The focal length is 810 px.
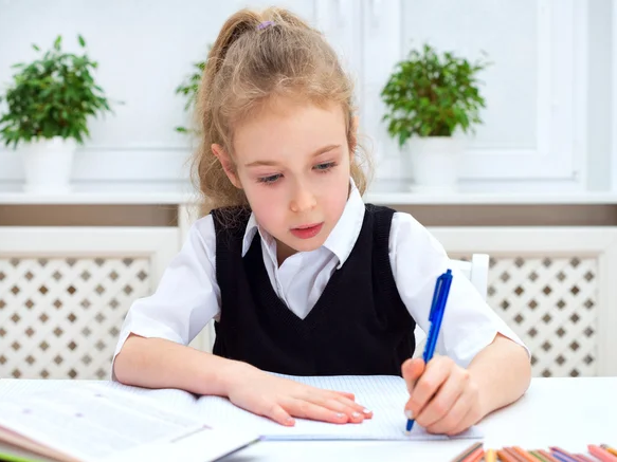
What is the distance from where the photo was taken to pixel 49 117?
2142mm

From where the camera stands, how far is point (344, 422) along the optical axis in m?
0.73

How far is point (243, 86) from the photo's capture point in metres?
1.05

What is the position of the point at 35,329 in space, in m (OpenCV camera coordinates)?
(-0.74, 0.27, 2.19)

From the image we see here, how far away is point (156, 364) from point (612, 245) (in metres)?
1.54

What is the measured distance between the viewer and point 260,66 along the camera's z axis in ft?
3.50

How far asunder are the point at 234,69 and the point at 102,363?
1331 mm

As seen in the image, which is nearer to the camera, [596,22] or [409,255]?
[409,255]

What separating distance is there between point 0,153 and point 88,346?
61 cm

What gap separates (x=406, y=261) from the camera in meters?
1.10

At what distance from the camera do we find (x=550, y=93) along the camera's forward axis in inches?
92.0

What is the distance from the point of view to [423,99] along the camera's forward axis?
2143 millimetres

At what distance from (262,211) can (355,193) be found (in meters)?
0.19

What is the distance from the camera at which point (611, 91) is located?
232 cm

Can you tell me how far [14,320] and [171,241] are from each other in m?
0.51

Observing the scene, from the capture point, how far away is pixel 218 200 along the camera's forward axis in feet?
4.20

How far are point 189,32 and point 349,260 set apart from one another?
4.52ft

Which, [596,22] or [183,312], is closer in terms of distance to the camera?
[183,312]

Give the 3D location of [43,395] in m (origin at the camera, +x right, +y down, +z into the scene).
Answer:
(-0.23, 0.14, 0.70)

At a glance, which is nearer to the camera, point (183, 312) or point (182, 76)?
point (183, 312)

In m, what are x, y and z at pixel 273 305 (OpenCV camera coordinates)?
(-0.05, 0.10, 1.13)
